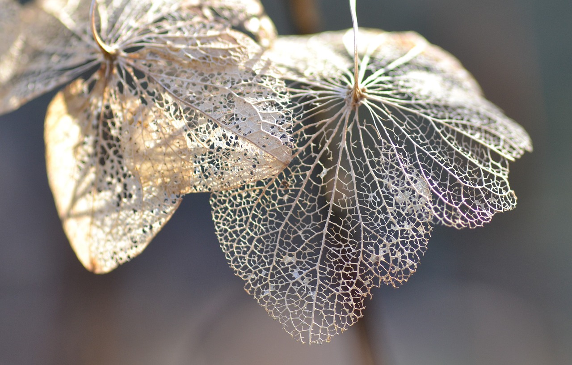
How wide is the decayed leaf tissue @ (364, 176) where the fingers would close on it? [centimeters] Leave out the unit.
2.8
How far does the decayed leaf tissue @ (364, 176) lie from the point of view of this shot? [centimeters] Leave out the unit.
4.8
